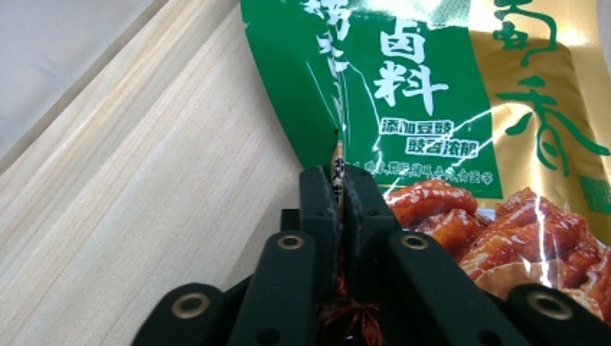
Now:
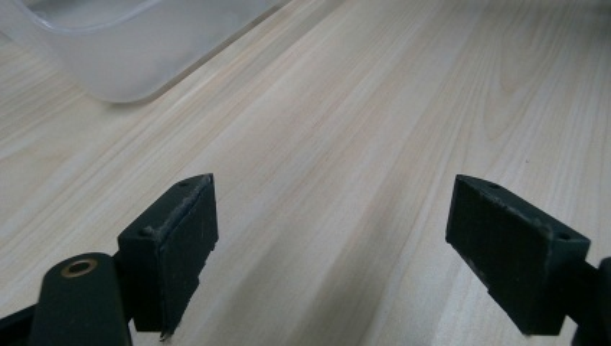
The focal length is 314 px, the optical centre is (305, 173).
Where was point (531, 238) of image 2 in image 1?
on the gripper
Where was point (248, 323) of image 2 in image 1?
out of view
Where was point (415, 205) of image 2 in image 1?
hidden
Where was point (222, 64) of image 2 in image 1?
[106, 91]
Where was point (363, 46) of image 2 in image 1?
hidden
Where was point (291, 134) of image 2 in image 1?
[212, 191]
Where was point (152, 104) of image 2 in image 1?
[5, 174]
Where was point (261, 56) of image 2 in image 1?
[161, 70]
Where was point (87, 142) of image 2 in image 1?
out of view
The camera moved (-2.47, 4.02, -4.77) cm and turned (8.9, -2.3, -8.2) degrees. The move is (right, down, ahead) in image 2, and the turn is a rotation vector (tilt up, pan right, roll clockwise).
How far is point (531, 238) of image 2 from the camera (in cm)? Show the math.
In image 1: it moves with the camera, so can't triangulate
Depth ≈ 6.6 cm
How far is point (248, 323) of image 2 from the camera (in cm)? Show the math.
In image 1: out of view, so can't triangulate
Depth ≈ 11.7 cm
